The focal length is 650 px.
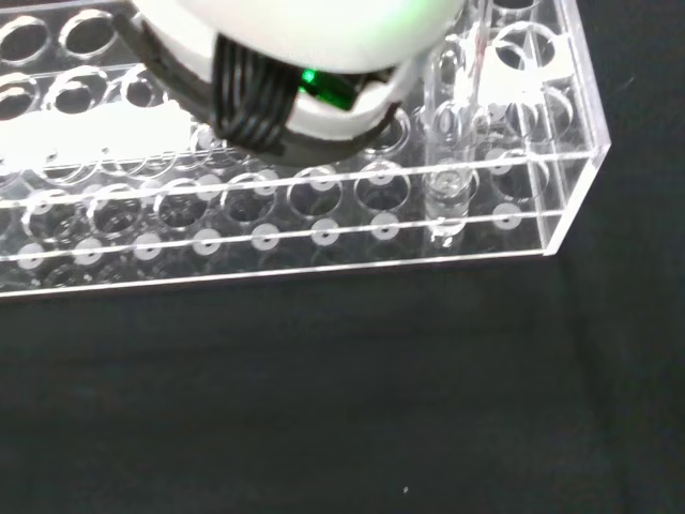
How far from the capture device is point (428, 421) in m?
0.23

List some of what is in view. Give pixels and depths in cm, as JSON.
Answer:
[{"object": "tube", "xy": [455, 187], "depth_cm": 22.9}]

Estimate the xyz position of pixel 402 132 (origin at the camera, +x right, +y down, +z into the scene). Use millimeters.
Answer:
(20, -44, 228)

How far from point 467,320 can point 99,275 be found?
0.487 ft

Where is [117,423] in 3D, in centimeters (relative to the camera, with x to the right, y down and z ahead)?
(-8.4, 6.1, 24.3)

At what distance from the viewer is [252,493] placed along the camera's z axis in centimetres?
22.8

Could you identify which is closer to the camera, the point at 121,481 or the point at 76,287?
the point at 121,481

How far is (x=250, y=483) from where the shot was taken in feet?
0.75

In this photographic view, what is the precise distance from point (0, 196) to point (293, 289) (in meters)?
0.11

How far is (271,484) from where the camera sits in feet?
0.75

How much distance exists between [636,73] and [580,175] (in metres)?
0.12

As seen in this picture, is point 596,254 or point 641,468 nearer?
point 641,468

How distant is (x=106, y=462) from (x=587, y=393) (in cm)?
17.3

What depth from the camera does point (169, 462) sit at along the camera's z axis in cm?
23.5

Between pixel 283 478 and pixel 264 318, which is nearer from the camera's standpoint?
pixel 283 478

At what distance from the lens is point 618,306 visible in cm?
24.5

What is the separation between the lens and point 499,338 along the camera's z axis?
0.24 m

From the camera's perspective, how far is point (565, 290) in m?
0.25
